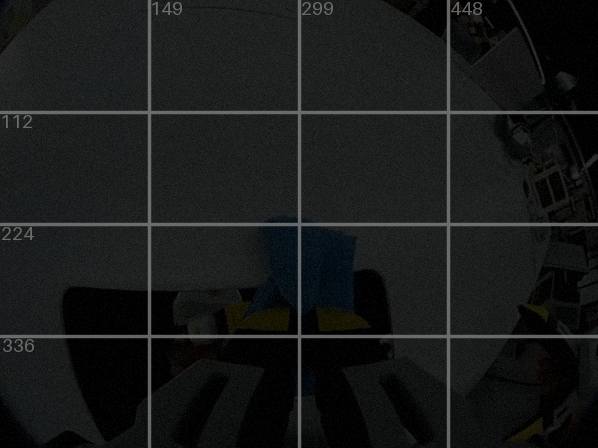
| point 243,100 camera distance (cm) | 17.3 |
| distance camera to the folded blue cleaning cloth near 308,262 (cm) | 12.3 |
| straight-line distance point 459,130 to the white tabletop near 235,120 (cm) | 40.3 |
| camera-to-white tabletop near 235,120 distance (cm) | 16.5 |
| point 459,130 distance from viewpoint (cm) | 32.9 |
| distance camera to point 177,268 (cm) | 12.3 |
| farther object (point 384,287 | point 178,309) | point 384,287 |
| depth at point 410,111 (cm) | 26.6 |
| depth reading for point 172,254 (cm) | 12.5 |
